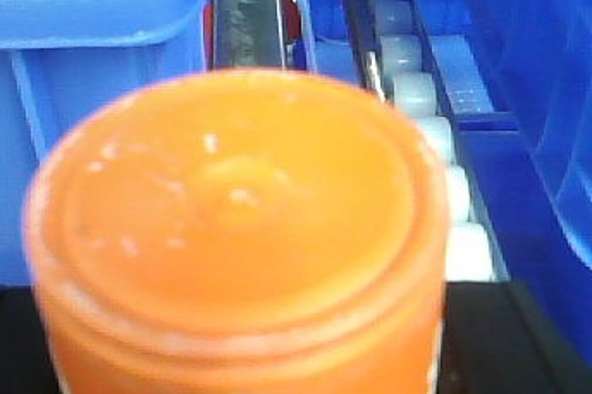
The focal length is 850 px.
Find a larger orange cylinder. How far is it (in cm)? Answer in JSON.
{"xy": [236, 205], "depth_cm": 8.4}
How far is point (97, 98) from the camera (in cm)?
21.4
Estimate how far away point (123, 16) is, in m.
0.185
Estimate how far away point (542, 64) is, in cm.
37.0
